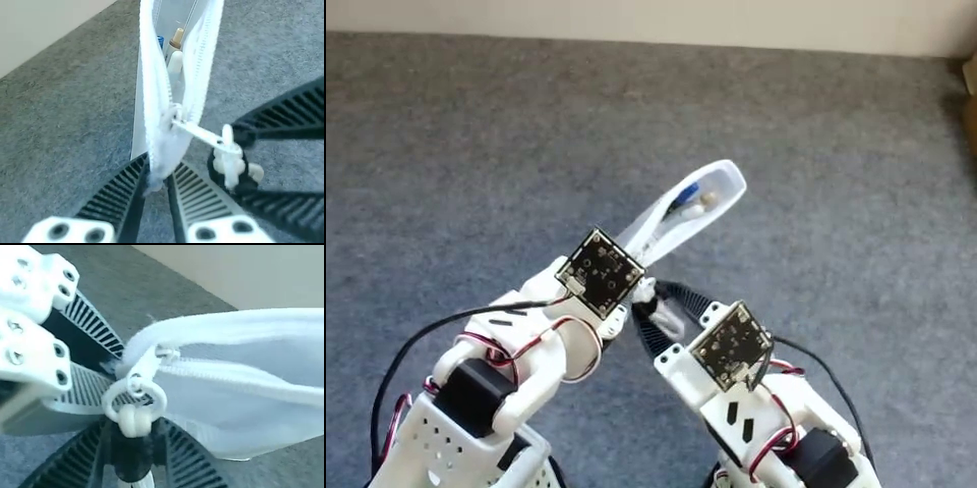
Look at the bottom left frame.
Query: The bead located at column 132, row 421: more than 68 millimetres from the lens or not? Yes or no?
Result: Yes
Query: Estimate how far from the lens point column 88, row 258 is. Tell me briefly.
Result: Somewhere near 532 millimetres.
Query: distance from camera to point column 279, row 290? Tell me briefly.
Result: Roughly 471 millimetres from the viewpoint.
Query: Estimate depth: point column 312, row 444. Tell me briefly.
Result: I'd estimate 340 millimetres.
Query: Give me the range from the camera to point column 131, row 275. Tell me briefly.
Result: Its depth is about 517 millimetres.
